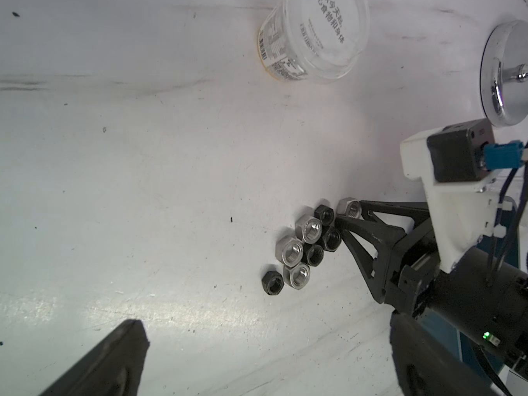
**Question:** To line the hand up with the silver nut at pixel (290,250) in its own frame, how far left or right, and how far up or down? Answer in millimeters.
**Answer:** It's 29 mm to the right and 82 mm down.

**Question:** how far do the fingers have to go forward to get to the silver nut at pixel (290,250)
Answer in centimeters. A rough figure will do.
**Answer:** Still 13 cm.

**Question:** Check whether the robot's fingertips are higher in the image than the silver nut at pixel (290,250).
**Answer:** No.

